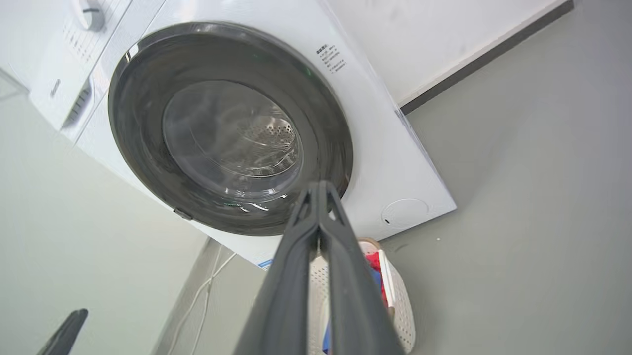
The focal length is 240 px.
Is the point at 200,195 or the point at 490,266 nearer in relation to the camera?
the point at 490,266

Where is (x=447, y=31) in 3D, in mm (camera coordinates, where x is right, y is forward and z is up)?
(484, 865, 522)

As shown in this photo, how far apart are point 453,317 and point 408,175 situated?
0.30 metres

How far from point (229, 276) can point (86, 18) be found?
1116 millimetres

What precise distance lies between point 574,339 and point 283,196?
57.7cm

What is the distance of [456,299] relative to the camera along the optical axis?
50.1 centimetres

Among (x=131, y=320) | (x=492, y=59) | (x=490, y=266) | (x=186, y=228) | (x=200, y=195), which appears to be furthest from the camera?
(x=186, y=228)

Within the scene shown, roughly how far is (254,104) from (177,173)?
264 mm

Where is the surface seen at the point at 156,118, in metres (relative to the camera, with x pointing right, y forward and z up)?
(-0.319, 0.489, 0.117)

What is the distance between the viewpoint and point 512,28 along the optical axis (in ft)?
2.75

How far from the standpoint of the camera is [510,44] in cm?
86.8

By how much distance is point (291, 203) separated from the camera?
0.58 meters

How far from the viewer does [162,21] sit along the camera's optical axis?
0.38 m

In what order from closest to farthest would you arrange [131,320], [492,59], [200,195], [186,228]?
[200,195] → [492,59] → [131,320] → [186,228]

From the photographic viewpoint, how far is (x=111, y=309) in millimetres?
1042

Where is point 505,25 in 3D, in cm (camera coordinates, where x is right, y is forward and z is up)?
(68.4, 83.6, 53.6)

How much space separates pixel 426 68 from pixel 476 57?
18.1 centimetres

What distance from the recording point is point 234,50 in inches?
14.43

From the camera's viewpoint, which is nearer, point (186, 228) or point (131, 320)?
point (131, 320)

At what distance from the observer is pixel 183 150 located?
1.877 feet

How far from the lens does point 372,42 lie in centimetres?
90.6

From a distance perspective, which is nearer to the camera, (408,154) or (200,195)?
(408,154)

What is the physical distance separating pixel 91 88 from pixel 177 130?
17.1 centimetres
